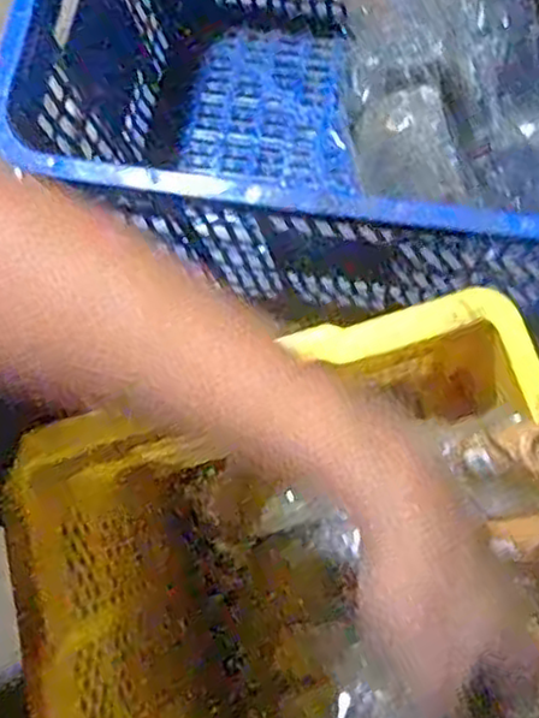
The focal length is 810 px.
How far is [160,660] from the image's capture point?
66.0cm

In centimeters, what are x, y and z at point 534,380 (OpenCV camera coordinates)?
(16.7, 1.2, 50.4)

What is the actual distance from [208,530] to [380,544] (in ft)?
1.13

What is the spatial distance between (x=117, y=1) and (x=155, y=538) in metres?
0.50

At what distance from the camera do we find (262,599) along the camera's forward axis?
2.136 ft

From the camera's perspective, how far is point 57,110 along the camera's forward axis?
688 millimetres

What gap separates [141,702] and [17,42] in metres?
0.51

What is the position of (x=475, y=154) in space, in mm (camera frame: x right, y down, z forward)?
(187, -186, 702)

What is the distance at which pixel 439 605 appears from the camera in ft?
1.05

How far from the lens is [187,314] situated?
34.2 centimetres

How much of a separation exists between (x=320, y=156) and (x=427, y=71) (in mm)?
267

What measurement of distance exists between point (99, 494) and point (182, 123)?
47.7 cm

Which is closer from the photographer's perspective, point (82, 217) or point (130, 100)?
point (82, 217)

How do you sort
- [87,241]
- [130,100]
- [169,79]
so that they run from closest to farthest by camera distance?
[87,241], [130,100], [169,79]

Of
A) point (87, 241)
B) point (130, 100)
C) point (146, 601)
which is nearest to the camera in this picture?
point (87, 241)

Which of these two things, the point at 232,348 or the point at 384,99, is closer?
the point at 232,348

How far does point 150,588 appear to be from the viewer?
666 mm

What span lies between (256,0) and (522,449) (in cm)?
65.9

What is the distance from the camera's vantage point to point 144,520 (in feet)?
2.17

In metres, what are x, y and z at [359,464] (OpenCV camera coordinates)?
(0.037, 0.041, 0.336)

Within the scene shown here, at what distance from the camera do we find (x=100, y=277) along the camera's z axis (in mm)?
328

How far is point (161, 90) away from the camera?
95.3 cm

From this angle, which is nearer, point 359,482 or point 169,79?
point 359,482
